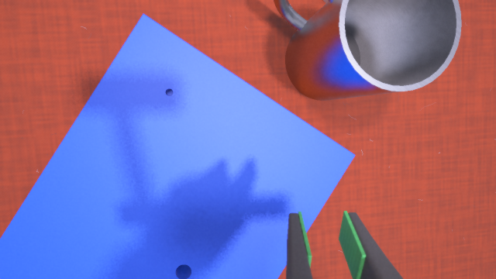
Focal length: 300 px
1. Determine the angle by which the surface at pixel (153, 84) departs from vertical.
90 deg.
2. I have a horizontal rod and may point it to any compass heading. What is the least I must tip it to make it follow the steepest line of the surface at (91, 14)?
0 deg.
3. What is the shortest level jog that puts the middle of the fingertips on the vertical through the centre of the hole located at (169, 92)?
96 millimeters.
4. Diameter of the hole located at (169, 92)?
6 millimeters.
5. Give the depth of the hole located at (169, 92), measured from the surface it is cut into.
8 millimeters.
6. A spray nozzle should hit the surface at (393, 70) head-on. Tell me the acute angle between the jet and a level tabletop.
0 deg.
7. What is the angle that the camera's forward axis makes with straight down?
9 deg.
